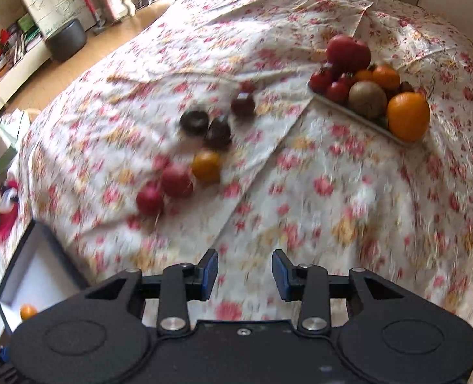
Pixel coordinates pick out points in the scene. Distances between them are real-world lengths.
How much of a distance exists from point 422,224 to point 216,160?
26.5 centimetres

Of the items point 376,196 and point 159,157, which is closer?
point 376,196

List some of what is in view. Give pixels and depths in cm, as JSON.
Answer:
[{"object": "tray", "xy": [363, 121], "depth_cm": 29.2}, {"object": "dark pot", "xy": [66, 40], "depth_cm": 140.4}]

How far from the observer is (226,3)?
1.745ft

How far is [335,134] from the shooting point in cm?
29.4

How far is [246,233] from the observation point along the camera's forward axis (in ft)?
0.851

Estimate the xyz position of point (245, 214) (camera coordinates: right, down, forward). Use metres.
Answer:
(0.010, 0.025, 0.268)

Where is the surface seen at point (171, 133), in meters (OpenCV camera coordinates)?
(-0.090, -0.081, 0.322)

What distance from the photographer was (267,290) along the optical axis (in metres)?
0.228

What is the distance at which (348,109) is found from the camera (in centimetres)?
29.6

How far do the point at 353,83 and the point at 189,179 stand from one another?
0.269 meters

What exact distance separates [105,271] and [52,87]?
6.387 ft

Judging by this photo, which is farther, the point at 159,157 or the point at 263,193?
the point at 159,157

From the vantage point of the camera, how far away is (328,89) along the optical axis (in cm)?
30.4

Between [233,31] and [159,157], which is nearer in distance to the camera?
[159,157]

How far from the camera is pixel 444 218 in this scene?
8.84 inches

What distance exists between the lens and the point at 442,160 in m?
0.257

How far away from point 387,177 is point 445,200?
102 millimetres
